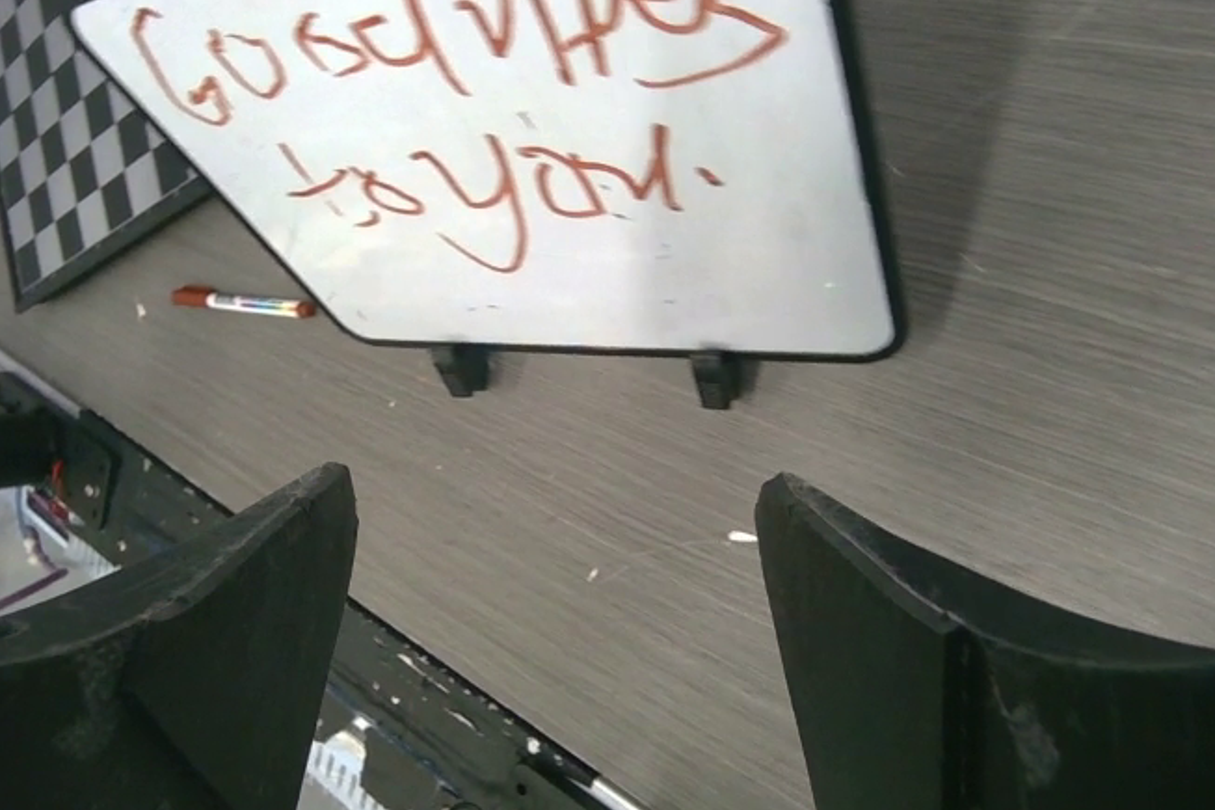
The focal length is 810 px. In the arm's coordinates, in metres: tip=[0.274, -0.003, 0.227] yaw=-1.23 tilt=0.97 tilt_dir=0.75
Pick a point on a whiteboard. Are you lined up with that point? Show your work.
Whiteboard: at (518, 127)
Spot straight below the gripper: (827, 426)
Offset right in the picture ≈ -0.077 m
Offset up in the picture ≈ 0.107 m
Picture right, in the arm's axes = (cos(yaw), sin(yaw)) = (cos(-1.23), sin(-1.23)) = (0.334, -0.942)
Picture up, in the arm's axes = (-sin(yaw), cos(yaw)) = (0.942, 0.334)
Move = offset right × picture right + offset up × picture up = -0.077 × (0.334, -0.942) + 0.107 × (0.942, 0.334) = (0.075, 0.108) m
New position = tip + move = (0.274, -0.003) + (0.075, 0.108) = (0.349, 0.105) m
Length of the move = √(0.075² + 0.108²) = 0.131 m
Lined up (within 0.02 m)? 0.131 ≥ 0.02, so no
